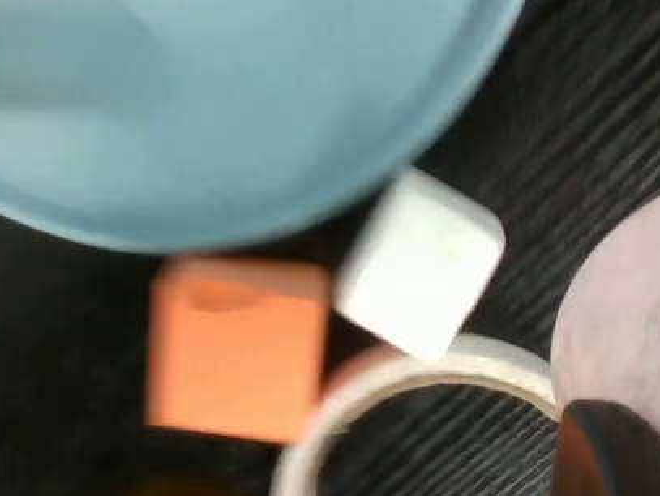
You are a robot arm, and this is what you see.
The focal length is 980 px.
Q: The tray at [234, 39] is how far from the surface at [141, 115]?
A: ~1.3 in
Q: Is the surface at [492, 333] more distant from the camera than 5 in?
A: yes
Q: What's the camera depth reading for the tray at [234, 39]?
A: ~10.9 in
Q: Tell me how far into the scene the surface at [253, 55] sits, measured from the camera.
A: ~10.9 in
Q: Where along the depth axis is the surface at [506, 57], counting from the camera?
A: ~10.7 in
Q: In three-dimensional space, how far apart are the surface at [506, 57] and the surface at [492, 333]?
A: ~3.1 in
